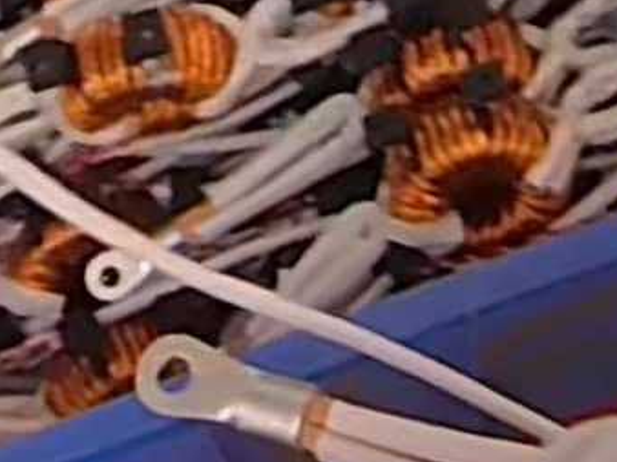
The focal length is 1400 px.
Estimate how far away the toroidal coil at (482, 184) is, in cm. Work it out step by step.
Edges: (380, 192), (563, 192)
Actual span ≈ 7.9 cm
Span in pixels = 563 - 380 = 183 px
Depth = focal length · actual span / span in pixels = 1400 · 7.9 / 183 = 60.4 cm
